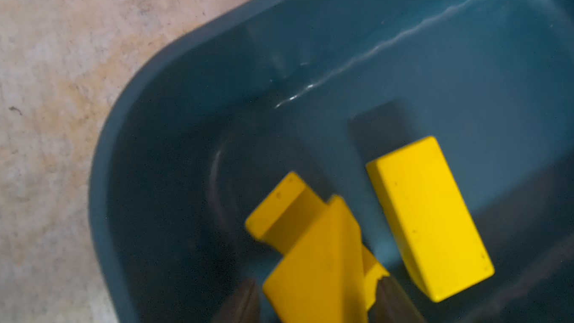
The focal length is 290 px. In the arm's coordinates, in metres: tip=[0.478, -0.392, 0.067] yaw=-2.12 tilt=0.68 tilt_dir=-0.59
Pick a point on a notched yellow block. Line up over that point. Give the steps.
Notched yellow block: pixel (282, 214)
Spot straight below the gripper: (314, 292)
Gap right in the picture ≈ -0.013 m
Gap up in the picture ≈ 0.023 m
Picture right, in the arm's axes = (cos(yaw), sin(yaw)) = (cos(-2.12), sin(-2.12)) = (-0.522, -0.853)
Picture up, in the arm's axes = (-sin(yaw), cos(yaw)) = (0.853, -0.522)
Move = gap right · picture right + gap up · picture up = -0.013 · (-0.522, -0.853) + 0.023 · (0.853, -0.522) = (0.026, -0.001) m
Target = tip + move = (0.478, -0.392) + (0.026, -0.001) = (0.504, -0.393) m
Length of the move = √(0.026² + (-0.001)²) = 0.026 m
Lined up already (within 0.02 m)? 0.026 ≥ 0.02, so no
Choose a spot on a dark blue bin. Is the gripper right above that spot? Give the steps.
Dark blue bin: pixel (212, 28)
Spot straight below the gripper: (314, 292)
Gap right in the picture ≈ -0.034 m
Gap up in the picture ≈ 0.078 m
Picture right, in the arm's axes = (cos(yaw), sin(yaw)) = (cos(-2.12), sin(-2.12)) = (-0.522, -0.853)
Picture up, in the arm's axes = (-sin(yaw), cos(yaw)) = (0.853, -0.522)
Move = gap right · picture right + gap up · picture up = -0.034 · (-0.522, -0.853) + 0.078 · (0.853, -0.522) = (0.084, -0.012) m
Target = tip + move = (0.478, -0.392) + (0.084, -0.012) = (0.562, -0.404) m
Length of the move = √(0.084² + (-0.012)²) = 0.085 m
Lined up (within 0.02 m)? 0.085 ≥ 0.02, so no
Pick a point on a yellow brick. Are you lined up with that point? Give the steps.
Yellow brick: pixel (429, 218)
Spot straight below the gripper: (314, 292)
Gap right in the picture ≈ 0.048 m
Gap up in the picture ≈ 0.021 m
Picture right, in the arm's axes = (cos(yaw), sin(yaw)) = (cos(-2.12), sin(-2.12)) = (-0.522, -0.853)
Picture up, in the arm's axes = (-sin(yaw), cos(yaw)) = (0.853, -0.522)
Move = gap right · picture right + gap up · picture up = 0.048 · (-0.522, -0.853) + 0.021 · (0.853, -0.522) = (-0.007, -0.052) m
Target = tip + move = (0.478, -0.392) + (-0.007, -0.052) = (0.471, -0.444) m
Length of the move = √((-0.007)² + (-0.052)²) = 0.052 m
Lined up (within 0.02 m)? 0.052 ≥ 0.02, so no
